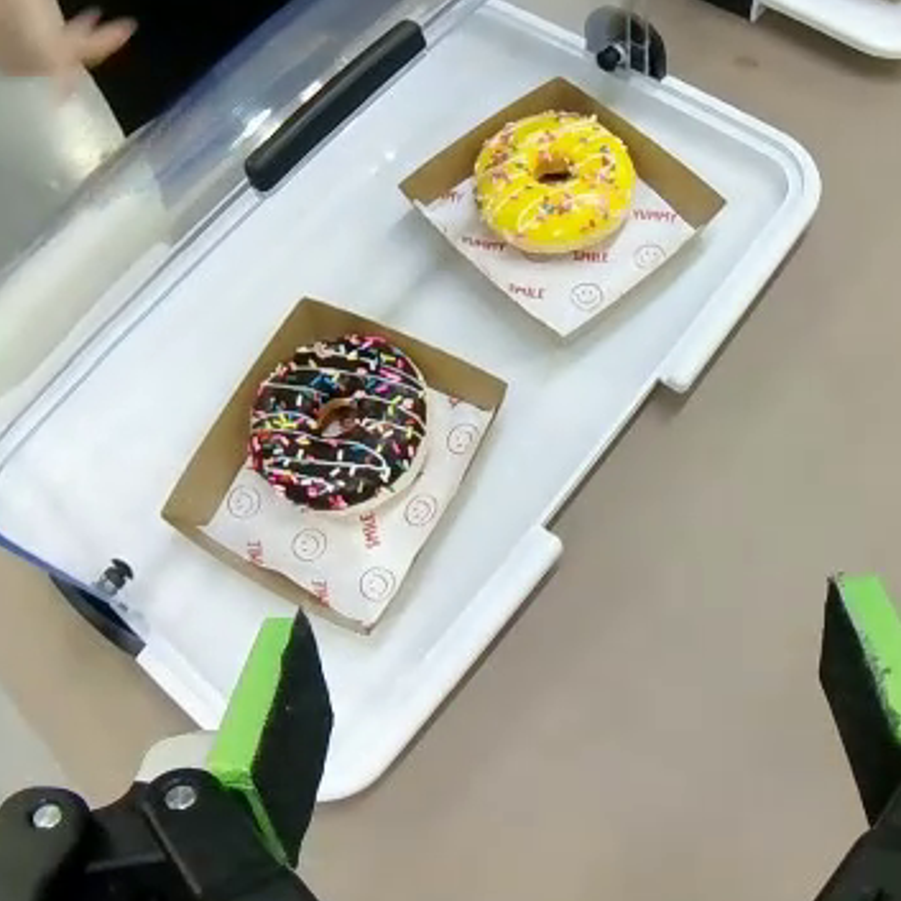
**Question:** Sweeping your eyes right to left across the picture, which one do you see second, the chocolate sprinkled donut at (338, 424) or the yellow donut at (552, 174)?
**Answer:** the chocolate sprinkled donut

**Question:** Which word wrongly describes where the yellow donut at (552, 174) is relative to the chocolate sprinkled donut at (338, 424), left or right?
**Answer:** left

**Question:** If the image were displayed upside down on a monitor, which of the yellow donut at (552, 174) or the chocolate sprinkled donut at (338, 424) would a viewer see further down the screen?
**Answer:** the yellow donut

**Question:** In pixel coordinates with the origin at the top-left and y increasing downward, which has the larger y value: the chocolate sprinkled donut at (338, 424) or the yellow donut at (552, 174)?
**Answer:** the chocolate sprinkled donut

